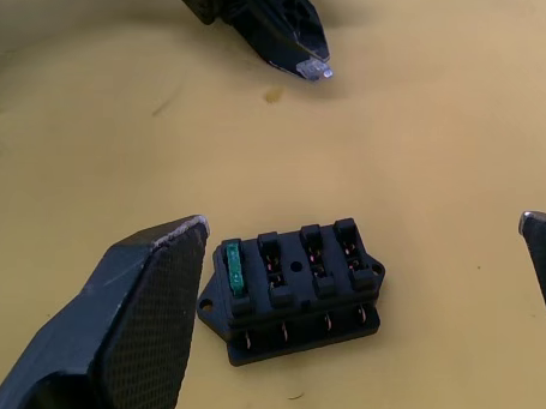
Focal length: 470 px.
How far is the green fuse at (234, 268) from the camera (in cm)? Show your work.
True size ≈ 2.1 cm
Edge pixels: (231, 243), (239, 296)
Apparent size = √((239 − 231)² + (296 − 243)²) = 54 px
Distance = focal length × true size / apparent size = 470 × 2.1 / 54 = 18.3 cm
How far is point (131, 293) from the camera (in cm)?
6.6
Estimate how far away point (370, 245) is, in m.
0.223
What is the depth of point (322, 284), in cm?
17.8
